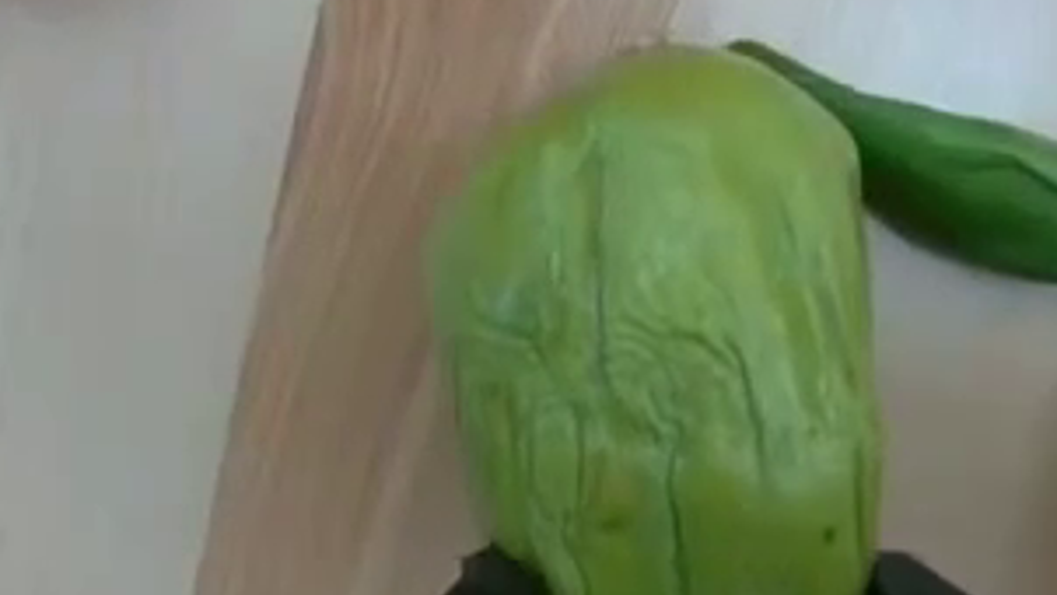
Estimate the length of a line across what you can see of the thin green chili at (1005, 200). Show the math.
Real size ≈ 1.6 cm
Edges: (984, 266), (1028, 129)
Size in the image = √((1028 - 984)² + (266 - 129)²) = 144 px
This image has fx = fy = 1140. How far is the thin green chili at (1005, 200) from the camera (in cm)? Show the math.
Depth = focal length · real size / size in the image = 1140 · 1.6 / 144 = 12.7 cm
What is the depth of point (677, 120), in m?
0.10
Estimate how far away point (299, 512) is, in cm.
13.9
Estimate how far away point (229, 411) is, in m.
0.14
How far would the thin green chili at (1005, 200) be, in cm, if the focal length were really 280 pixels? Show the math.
Depth = focal length · real size / size in the image = 280 · 1.6 / 144 = 3.1 cm
